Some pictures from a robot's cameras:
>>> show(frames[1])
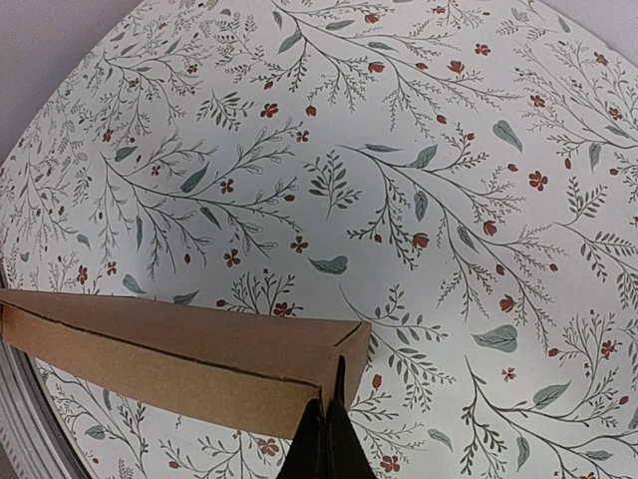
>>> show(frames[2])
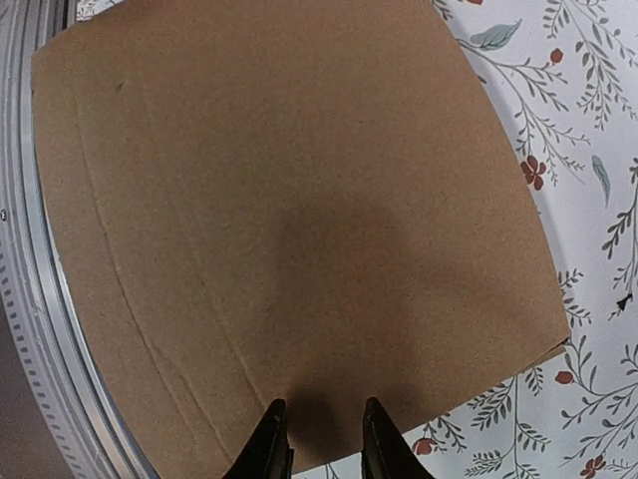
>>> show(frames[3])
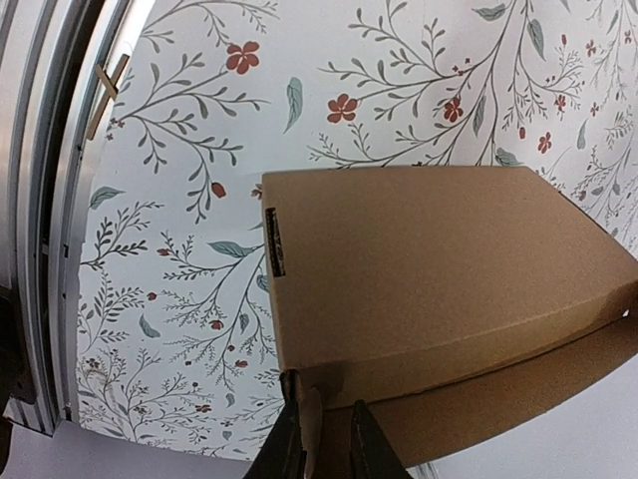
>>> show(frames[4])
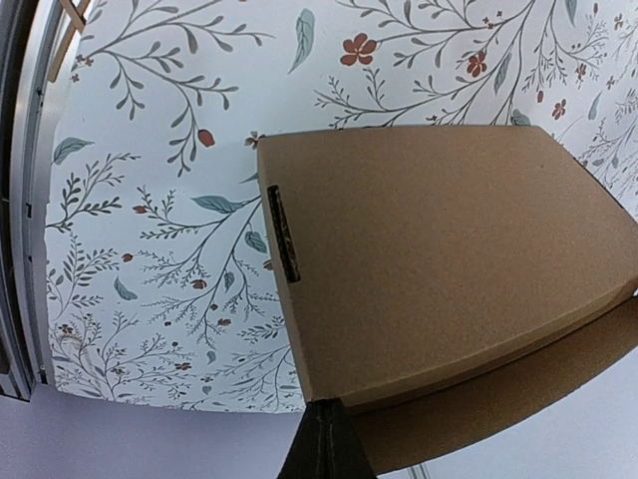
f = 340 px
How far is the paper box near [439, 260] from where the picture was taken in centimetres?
11.7

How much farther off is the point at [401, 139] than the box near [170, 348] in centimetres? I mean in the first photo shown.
15.7

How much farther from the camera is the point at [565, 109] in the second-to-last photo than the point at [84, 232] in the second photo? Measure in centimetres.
11.6

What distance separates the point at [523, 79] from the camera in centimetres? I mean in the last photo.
17.6

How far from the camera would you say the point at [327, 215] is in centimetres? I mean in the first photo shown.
25.3

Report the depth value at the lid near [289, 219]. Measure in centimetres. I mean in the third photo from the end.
9.8

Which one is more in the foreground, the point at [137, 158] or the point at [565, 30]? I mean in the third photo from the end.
point at [137, 158]

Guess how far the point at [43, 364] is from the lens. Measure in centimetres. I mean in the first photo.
27.3

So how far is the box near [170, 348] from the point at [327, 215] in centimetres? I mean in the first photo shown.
17.0

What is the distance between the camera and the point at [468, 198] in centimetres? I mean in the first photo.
23.5

